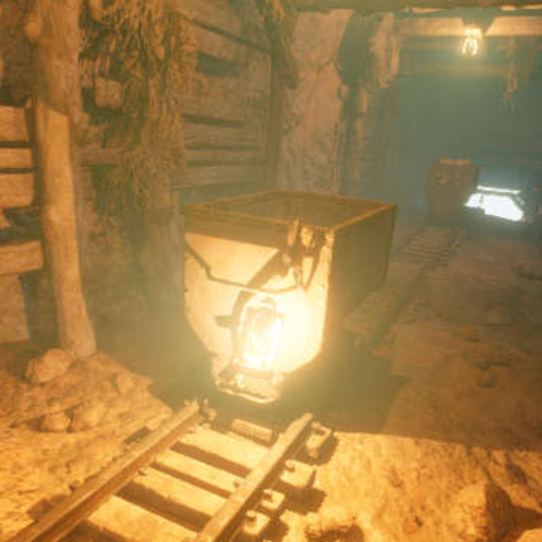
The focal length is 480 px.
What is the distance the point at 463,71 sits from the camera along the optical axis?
11430 mm

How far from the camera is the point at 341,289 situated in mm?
2965

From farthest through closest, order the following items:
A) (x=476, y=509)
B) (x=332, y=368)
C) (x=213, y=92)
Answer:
(x=213, y=92)
(x=332, y=368)
(x=476, y=509)

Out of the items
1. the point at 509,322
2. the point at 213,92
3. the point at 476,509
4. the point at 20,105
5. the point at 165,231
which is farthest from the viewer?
the point at 213,92

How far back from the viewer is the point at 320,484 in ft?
9.79

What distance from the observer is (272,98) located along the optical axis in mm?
7022

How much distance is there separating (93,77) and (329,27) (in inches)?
238

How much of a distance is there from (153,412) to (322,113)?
7.62m

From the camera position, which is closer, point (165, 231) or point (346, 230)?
point (346, 230)

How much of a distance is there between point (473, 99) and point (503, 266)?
10246 mm

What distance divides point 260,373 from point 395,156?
14.2m

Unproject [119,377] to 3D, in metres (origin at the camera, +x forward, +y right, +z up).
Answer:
(3.99, -1.24, -0.89)

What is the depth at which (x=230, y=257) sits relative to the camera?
2.98 m

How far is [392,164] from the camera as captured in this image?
1552 cm

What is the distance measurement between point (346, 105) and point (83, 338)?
8.02m

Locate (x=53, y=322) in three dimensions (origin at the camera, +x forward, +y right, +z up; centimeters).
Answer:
(430, -190, -46)

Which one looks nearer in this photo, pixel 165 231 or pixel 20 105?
pixel 20 105

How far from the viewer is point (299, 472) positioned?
2826mm

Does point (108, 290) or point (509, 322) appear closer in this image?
point (108, 290)

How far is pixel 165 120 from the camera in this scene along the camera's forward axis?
4.75 m

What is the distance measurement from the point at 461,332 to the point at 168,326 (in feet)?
10.3

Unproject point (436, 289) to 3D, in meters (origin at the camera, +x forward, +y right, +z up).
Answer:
(6.75, 2.37, -0.27)

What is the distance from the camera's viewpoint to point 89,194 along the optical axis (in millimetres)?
4511
